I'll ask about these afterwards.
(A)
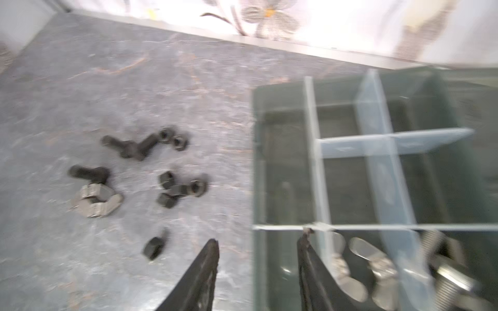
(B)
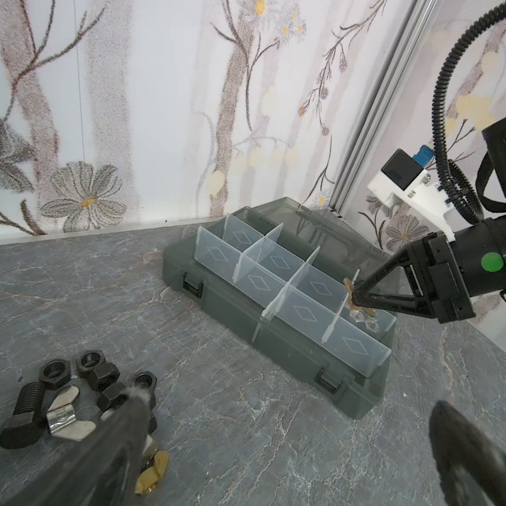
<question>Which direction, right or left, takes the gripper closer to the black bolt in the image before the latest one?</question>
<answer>left</answer>
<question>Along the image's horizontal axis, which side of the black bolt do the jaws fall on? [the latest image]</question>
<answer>right</answer>
